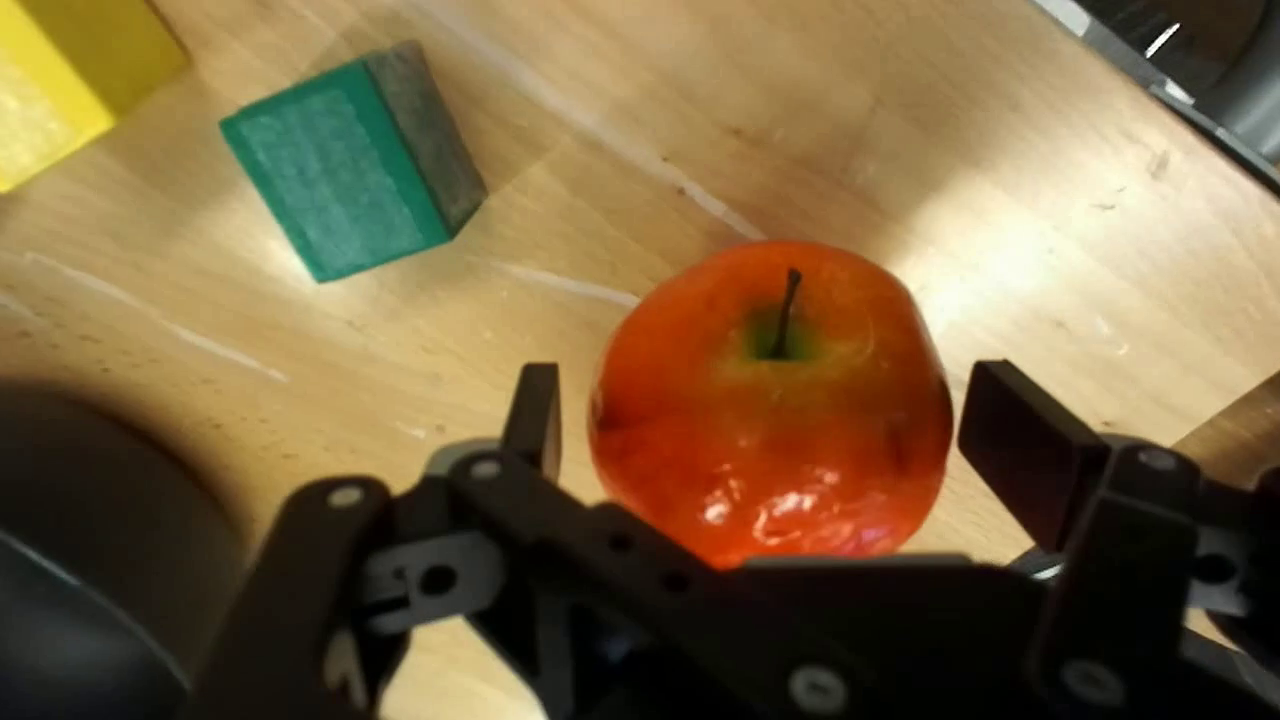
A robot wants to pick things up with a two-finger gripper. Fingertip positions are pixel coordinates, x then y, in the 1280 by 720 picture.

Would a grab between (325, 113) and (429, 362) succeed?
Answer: No

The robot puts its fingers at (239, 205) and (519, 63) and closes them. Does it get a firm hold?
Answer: Yes

